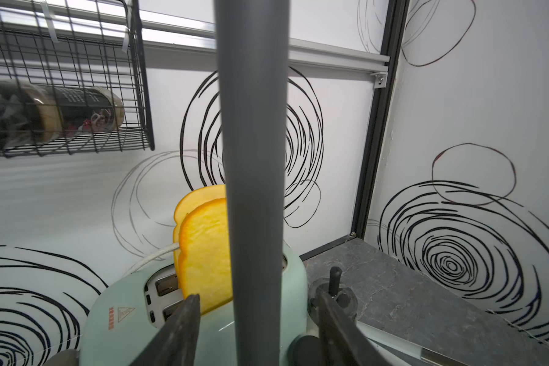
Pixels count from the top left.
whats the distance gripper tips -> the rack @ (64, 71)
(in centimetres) Approx. 30.5 centimetres
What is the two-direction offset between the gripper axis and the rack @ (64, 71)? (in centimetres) Left by 21.5 centimetres / up by 9.1 centimetres
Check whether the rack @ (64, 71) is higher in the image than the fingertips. Yes
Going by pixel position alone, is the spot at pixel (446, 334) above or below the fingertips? Below
